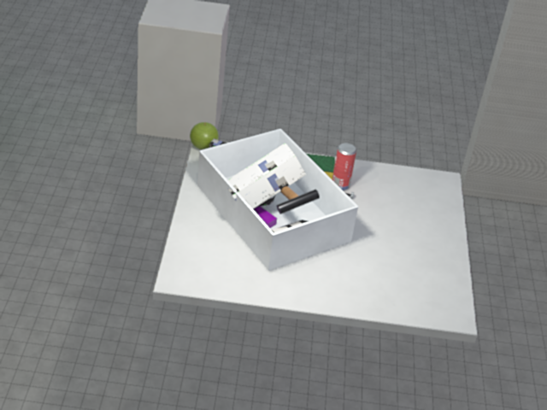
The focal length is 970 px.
camera range to the hammer seen at <296, 199> - 2.46 meters
the box seen at <267, 176> z distance from camera - 2.51 meters
the box seen at <267, 176> to the point at <326, 156> dist - 0.35 meters
lens-to-can seen at <344, 166> distance - 2.69 meters
nearest to cam (the point at <3, 120>|the point at <289, 275>) - The point at <289, 275>
depth to the point at <326, 156> - 2.80 meters
the hammer seen at <296, 199> ↔ the can seen at <344, 166> distance - 0.28 meters
the point at <249, 196> camera range - 2.52 meters
